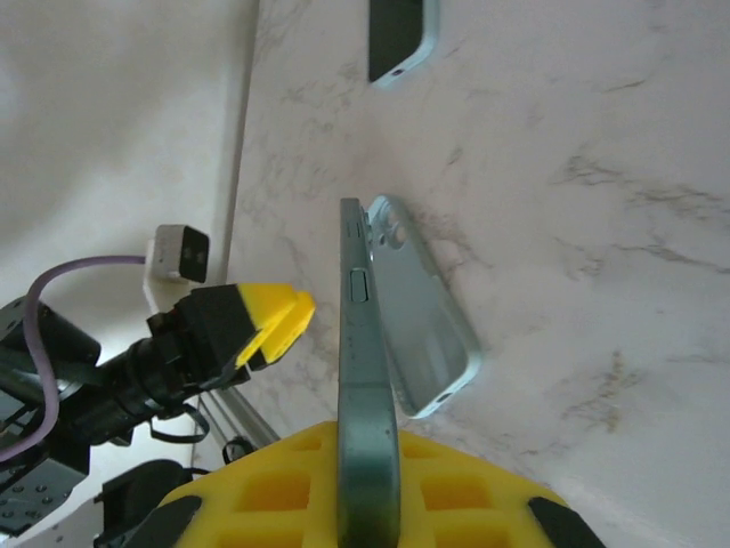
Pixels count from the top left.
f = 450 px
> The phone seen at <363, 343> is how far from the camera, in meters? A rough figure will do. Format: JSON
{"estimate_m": 0.08}
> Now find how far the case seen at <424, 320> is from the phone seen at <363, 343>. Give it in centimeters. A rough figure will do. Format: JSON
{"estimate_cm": 22}
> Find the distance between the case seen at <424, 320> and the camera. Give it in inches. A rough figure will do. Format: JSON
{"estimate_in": 12}
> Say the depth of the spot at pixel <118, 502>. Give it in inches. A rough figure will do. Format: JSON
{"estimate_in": 16}
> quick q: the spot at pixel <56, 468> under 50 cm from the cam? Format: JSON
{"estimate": true}
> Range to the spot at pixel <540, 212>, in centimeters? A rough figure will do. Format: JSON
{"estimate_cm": 23}
